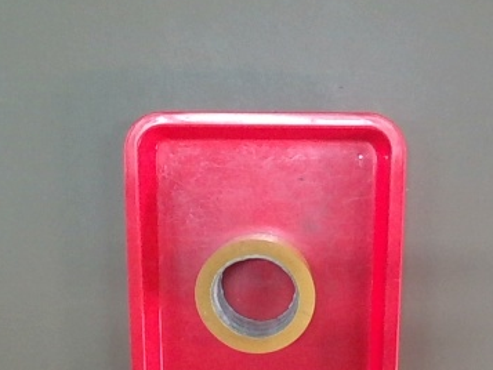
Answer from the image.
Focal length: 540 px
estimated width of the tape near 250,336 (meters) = 0.11
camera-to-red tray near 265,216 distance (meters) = 0.54
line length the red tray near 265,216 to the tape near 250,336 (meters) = 0.12
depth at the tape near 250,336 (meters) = 0.51
